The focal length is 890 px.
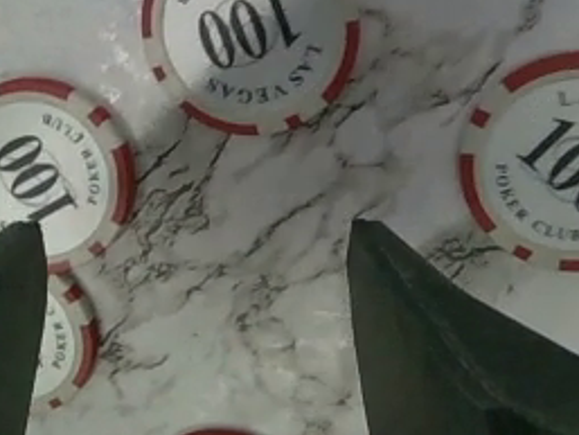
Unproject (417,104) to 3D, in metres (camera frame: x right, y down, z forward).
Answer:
(0.023, -0.021, 0.161)

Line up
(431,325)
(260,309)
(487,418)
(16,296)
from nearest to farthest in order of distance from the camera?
(487,418), (431,325), (16,296), (260,309)

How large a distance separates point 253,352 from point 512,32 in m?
0.08

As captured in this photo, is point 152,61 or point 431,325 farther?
point 152,61

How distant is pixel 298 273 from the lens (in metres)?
0.18

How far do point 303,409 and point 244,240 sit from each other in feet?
0.13

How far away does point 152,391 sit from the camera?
0.19 metres

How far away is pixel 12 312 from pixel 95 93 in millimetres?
59

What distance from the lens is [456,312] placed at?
10.3cm

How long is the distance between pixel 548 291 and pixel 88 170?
0.09 meters

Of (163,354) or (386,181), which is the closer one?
(386,181)

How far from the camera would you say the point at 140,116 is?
0.557 feet

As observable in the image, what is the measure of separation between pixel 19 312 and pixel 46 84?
5.8 cm

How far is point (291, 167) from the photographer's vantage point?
0.554 ft

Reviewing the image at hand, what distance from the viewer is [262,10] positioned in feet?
0.52

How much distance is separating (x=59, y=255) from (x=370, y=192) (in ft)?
0.21

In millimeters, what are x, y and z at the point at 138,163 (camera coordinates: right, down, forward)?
(-30, -11, 174)

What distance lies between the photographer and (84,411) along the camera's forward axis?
19.8cm

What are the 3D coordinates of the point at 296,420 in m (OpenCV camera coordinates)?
(0.001, 0.042, 0.190)

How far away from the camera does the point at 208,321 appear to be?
0.604 feet

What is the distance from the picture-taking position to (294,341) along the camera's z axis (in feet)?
0.60

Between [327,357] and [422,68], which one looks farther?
[327,357]

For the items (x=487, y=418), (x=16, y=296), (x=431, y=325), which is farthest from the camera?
(x=16, y=296)
